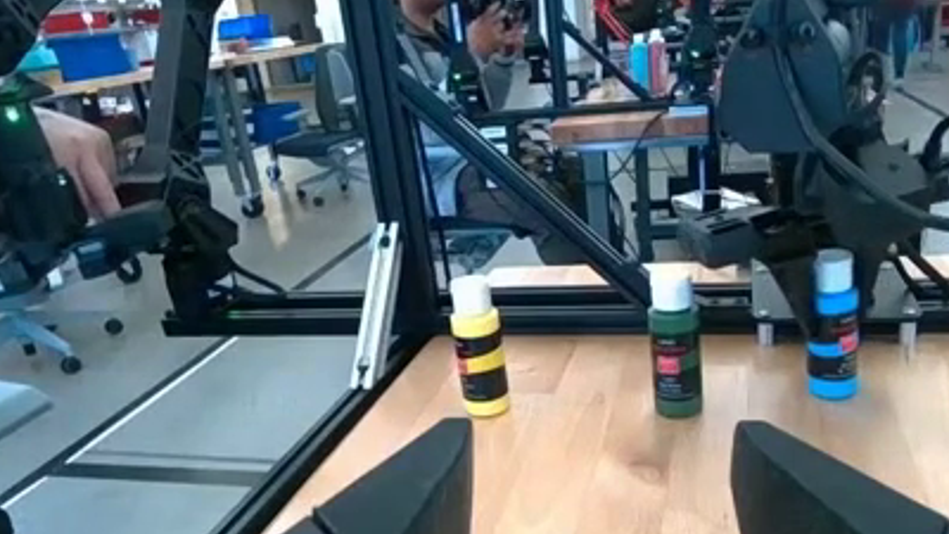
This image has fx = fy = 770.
Is the yellow bottle at (478, 319) located left or right of the gripper in the camera view? -> left
To back the gripper away from the green bottle at (672, 316) along the image's horizontal axis, should it move left or right? -> left
Picture the gripper moving 200 mm forward the way it points: would its fingertips end up past the green bottle at (672, 316)? Return a boolean. -> false
